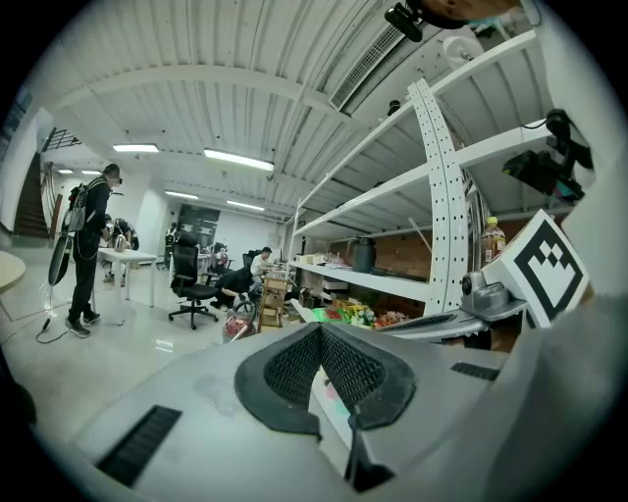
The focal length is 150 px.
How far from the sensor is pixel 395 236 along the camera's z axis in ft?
4.077

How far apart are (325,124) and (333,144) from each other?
0.408m

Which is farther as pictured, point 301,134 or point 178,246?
point 301,134

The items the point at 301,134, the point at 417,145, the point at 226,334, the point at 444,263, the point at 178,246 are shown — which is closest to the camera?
the point at 444,263

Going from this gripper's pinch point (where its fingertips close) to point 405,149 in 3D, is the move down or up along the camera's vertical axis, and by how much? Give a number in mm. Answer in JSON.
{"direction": "up", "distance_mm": 711}

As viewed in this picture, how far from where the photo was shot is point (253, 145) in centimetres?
217.2

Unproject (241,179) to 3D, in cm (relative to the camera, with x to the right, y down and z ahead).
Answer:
(-195.9, -184.2, 346.3)

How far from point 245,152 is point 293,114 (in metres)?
1.342

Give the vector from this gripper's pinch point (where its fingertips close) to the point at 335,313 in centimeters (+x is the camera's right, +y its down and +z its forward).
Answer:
(14.7, 47.1, 104.2)

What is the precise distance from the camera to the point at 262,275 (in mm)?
3424

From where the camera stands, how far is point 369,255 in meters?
0.847

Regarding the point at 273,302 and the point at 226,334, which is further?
the point at 273,302

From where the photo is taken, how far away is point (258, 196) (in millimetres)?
4503

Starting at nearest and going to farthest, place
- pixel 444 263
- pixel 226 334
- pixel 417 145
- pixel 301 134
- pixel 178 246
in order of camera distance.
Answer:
pixel 444 263 → pixel 417 145 → pixel 226 334 → pixel 178 246 → pixel 301 134

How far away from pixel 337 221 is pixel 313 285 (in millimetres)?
1809

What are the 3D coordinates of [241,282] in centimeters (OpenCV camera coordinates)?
(-126.3, 57.0, 233.4)

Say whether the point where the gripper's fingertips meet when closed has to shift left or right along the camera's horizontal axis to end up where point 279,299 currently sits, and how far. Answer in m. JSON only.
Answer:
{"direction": "left", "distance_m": 0.544}

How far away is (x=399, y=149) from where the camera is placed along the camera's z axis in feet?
2.596

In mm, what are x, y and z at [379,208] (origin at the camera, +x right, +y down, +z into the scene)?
(387, -253, 852)

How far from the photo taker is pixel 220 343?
1.284 m

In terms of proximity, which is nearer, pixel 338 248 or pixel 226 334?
pixel 226 334

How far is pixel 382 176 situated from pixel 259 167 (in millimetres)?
2046

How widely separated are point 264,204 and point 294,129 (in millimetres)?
3284

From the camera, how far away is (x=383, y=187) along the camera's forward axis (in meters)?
0.630

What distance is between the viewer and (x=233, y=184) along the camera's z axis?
3730 mm

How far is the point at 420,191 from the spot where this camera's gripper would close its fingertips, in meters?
0.706

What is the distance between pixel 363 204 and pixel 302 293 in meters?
1.038
